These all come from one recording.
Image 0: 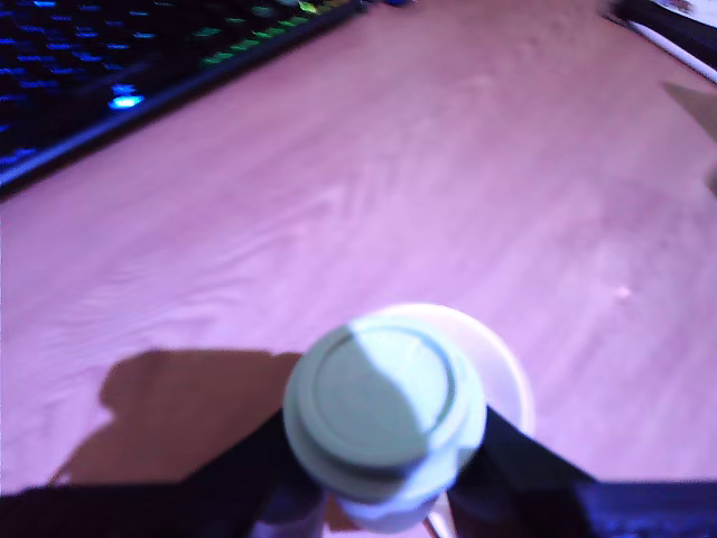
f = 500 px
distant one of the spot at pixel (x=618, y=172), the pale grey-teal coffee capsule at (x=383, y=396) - the spot at pixel (x=618, y=172)
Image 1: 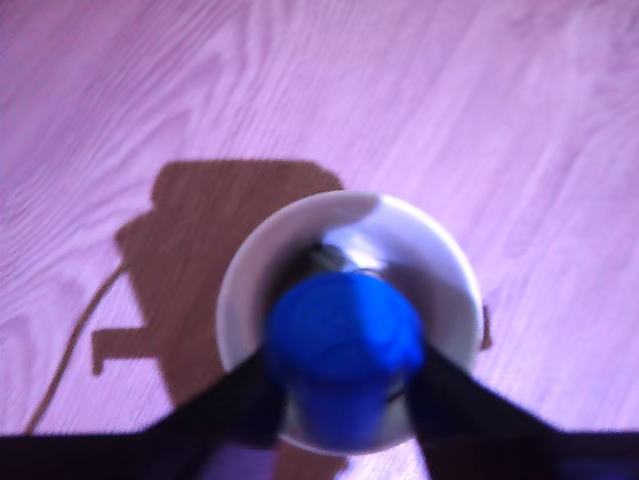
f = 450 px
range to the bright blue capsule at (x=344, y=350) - 89 mm
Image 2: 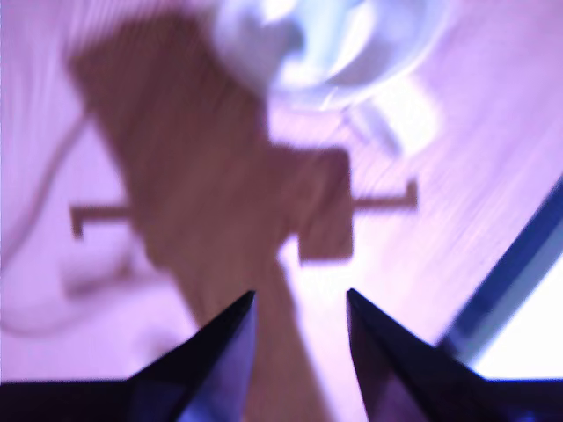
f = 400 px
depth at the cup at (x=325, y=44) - 209 mm
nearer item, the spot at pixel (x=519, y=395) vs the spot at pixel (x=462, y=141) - the spot at pixel (x=519, y=395)
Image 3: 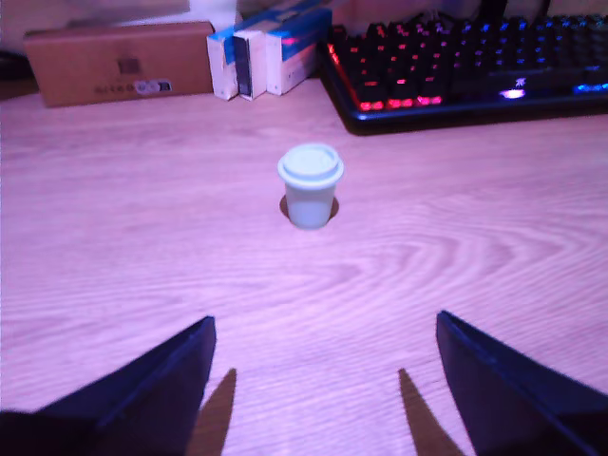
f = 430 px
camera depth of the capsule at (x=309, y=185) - 225 mm
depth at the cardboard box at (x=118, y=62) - 351 mm
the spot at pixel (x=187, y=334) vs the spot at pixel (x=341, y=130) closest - the spot at pixel (x=187, y=334)
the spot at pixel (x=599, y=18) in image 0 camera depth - 490 mm
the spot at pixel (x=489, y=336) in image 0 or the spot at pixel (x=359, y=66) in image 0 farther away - the spot at pixel (x=359, y=66) in image 0
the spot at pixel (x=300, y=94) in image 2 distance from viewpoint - 212 mm
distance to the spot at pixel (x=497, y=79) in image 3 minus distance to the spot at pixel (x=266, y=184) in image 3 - 47 mm
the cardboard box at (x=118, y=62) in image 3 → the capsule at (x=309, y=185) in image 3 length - 229 mm
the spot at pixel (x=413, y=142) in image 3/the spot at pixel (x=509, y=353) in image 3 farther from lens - the spot at pixel (x=413, y=142) in image 3
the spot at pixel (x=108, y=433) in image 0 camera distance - 250 mm
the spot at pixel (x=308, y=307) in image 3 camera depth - 211 mm
